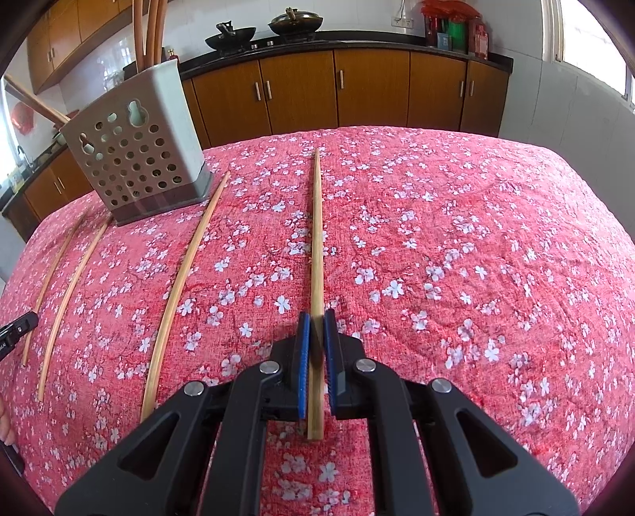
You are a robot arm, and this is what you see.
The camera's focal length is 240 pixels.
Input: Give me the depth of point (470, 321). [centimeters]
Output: 12.0
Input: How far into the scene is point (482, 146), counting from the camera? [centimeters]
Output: 28.4
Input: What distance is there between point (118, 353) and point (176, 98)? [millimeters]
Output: 215
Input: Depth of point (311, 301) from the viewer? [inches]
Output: 5.5
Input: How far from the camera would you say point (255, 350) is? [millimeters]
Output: 125
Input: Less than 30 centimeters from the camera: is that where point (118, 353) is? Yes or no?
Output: Yes.
